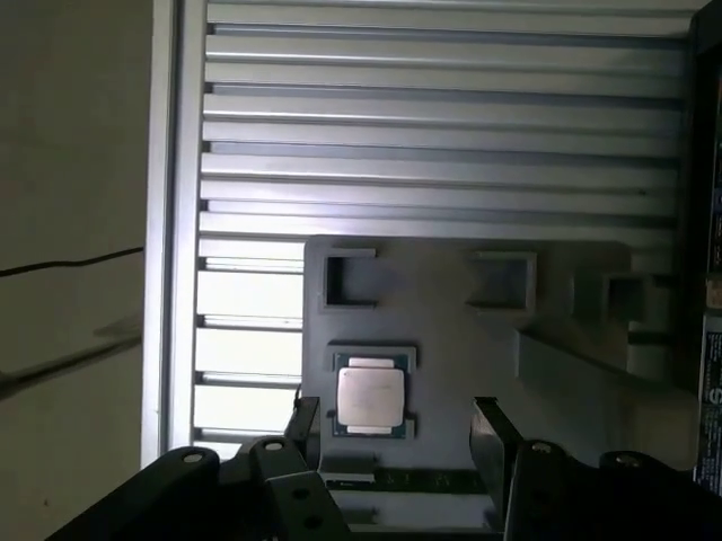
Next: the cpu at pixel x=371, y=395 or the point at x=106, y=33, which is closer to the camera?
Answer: the cpu at pixel x=371, y=395
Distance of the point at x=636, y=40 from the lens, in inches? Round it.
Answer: about 12 inches
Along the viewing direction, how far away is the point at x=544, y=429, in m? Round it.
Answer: about 0.30 meters
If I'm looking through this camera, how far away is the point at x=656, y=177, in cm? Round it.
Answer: about 30 centimeters
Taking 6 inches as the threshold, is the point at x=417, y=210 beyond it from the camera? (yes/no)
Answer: yes
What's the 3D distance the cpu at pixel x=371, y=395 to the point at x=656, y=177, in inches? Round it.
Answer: about 9 inches
